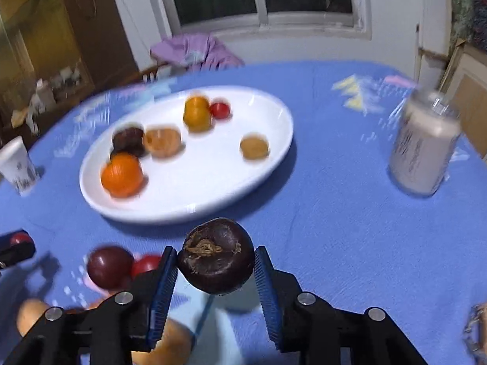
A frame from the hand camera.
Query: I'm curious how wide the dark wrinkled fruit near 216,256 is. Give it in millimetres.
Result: Approximately 39 millimetres
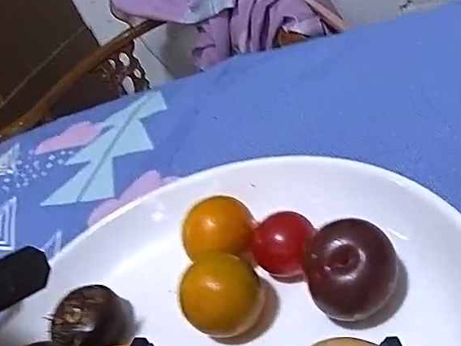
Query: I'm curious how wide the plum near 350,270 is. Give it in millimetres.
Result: Approximately 36 millimetres
